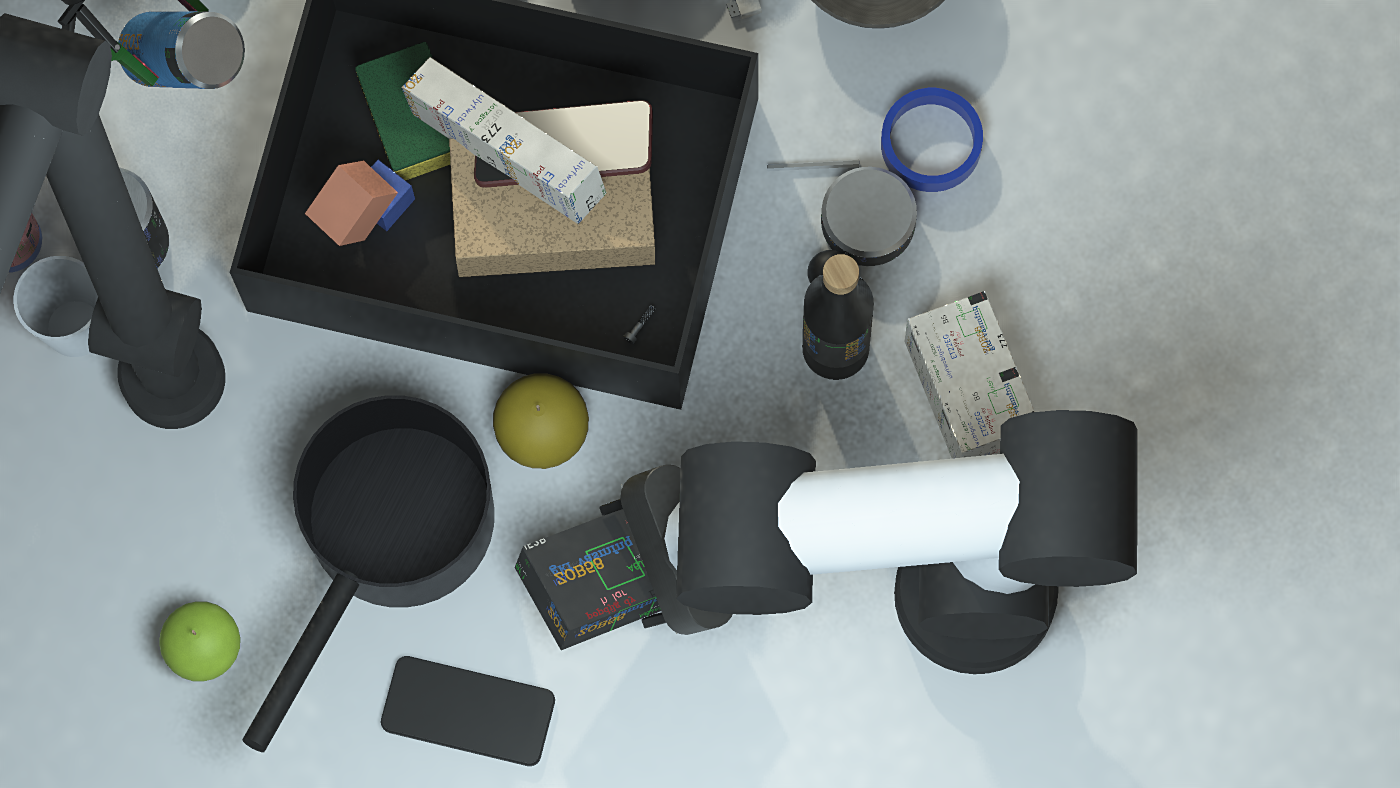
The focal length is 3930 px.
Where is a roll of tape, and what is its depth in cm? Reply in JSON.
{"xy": [932, 99], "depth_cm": 354.5}
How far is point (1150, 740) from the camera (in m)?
3.403
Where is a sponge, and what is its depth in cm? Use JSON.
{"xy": [395, 114], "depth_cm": 352.0}
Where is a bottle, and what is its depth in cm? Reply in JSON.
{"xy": [837, 320], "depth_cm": 333.9}
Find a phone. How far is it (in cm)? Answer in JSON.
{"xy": [468, 711], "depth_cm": 341.0}
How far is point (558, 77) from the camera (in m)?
3.568
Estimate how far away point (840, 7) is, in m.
3.567
